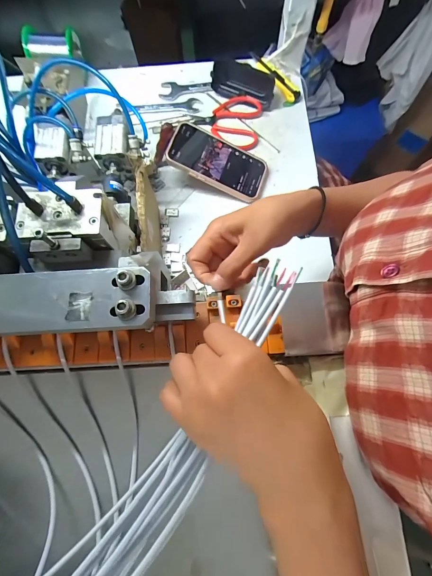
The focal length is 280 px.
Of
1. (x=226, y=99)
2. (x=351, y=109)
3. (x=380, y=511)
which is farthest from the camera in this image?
(x=351, y=109)

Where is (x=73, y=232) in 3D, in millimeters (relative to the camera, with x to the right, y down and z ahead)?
(-114, -45, 222)

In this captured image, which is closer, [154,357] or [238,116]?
[154,357]

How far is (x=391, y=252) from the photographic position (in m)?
0.198

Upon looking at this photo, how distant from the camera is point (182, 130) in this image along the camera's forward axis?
0.416 metres

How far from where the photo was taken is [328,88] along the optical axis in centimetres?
83.8

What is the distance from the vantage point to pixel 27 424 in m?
0.245

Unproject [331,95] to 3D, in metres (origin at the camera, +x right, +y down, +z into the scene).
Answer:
(0.353, -0.591, 0.855)

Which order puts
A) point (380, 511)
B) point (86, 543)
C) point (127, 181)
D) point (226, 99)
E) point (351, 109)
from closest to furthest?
point (86, 543), point (380, 511), point (127, 181), point (226, 99), point (351, 109)

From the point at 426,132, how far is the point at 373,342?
1.115 metres

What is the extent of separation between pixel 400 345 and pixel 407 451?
0.061 meters

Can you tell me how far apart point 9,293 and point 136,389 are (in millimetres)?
129

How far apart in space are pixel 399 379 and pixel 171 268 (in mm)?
308

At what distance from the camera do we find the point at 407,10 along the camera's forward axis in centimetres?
65.8

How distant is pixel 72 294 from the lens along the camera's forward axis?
18.5 cm

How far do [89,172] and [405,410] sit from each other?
49.1cm

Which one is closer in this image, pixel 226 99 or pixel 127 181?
pixel 127 181

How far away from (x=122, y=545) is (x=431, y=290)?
253 mm

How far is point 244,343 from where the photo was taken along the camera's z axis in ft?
0.550

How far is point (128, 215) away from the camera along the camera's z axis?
13.20 inches

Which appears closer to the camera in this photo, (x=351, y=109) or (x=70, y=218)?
(x=70, y=218)

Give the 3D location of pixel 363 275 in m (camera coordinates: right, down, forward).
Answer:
(0.108, -0.009, 0.205)

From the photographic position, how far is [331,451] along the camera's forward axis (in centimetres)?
14.5
